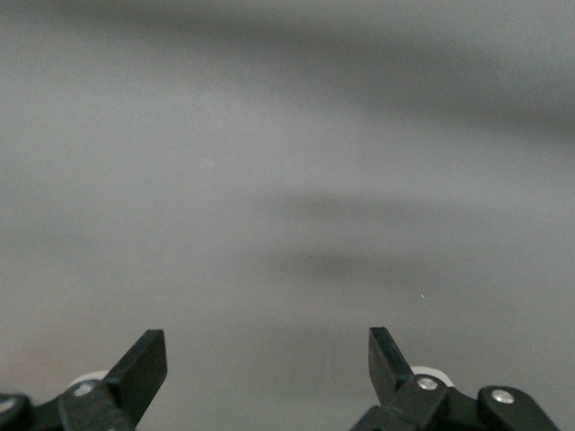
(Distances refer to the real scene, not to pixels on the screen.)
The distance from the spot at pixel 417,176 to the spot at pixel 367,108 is 12.3 cm.
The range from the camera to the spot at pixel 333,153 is 49.4 cm.
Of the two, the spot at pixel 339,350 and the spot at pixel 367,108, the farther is the spot at pixel 339,350.
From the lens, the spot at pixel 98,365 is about 56.4 cm away.
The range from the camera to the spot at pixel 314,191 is 50.6 cm.
